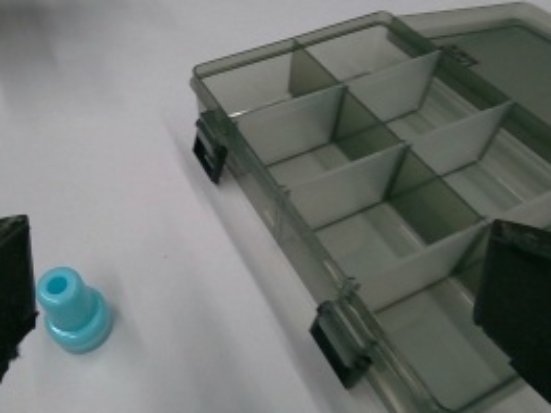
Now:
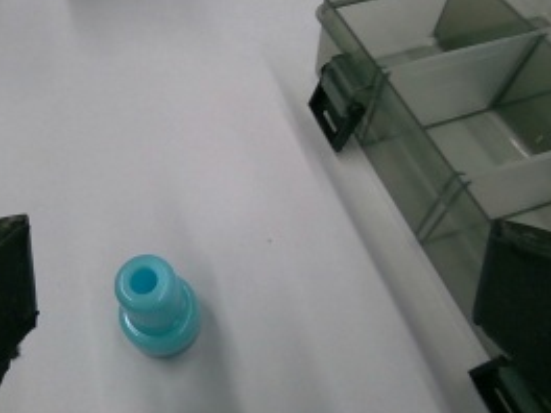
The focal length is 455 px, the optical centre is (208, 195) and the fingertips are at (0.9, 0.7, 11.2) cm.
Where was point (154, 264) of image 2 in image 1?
[66, 273]
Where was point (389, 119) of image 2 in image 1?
[241, 155]
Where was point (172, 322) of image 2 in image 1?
[84, 319]
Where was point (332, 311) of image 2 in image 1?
[214, 304]
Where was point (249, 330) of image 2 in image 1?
[150, 325]
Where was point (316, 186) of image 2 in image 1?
[201, 212]
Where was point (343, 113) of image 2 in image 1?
[212, 154]
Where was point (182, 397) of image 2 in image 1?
[99, 383]
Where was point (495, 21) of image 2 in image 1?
[320, 80]
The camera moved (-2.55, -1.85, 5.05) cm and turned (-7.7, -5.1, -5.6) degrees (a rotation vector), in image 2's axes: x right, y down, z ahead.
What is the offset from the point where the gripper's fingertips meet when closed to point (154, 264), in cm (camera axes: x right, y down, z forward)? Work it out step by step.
Same point in image 1: (66, 273)
Lens distortion: small
Without the rotation = (66, 273) rotated by (7.7, 5.1, 5.6) degrees = (107, 198)
Parallax in y = 198 - 264 = -66 px
Pixels from centre = 198 - 195 = 3 px
Depth = (focal length * move down - pixels from centre * move ahead) / parallax = (455 * (-1.85) - 3 * 5.05) / (-66) = (-841.75 - 15.15) / (-66) = -856.9 / (-66) = 13.0 cm
Right of the camera = (x - centre x) * depth / focal length = (154 - 208) * 13.0 / 455 = -1.5 cm
Down from the camera = (y - centre y) * depth / focal length = (264 - 195) * 13.0 / 455 = 2.0 cm
Offset = (right, down, depth) - fingertips = (-1.5, 2.0, 13.0) - (0.9, 0.7, 11.2) = (-2.4, 1.3, 1.8) cm
Between the fingers? no
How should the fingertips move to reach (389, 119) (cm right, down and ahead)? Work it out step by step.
Same point in image 1: (241, 155)
Lens distortion: small
Without the rotation = (241, 155) rotated by (7.7, 5.1, 5.6) degrees = (290, 97)
Parallax in x = 290 - 389 = -99 px
Pixels from centre = 290 - 208 = 82 px
Depth = (focal length * move right - pixels from centre * move ahead) / parallax = (455 * (-2.55) - 82 * 5.05) / (-99) = (-1160.25 - 414.1) / (-99) = -1574.35 / (-99) = 15.9 cm
Right of the camera = (x - centre x) * depth / focal length = (389 - 208) * 15.9 / 455 = 6.3 cm
Down from the camera = (y - centre y) * depth / focal length = (119 - 195) * 15.9 / 455 = -2.7 cm
Offset = (right, down, depth) - fingertips = (6.3, -2.7, 15.9) - (0.9, 0.7, 11.2) = (5.4, -3.4, 4.7) cm
Between the fingers? no
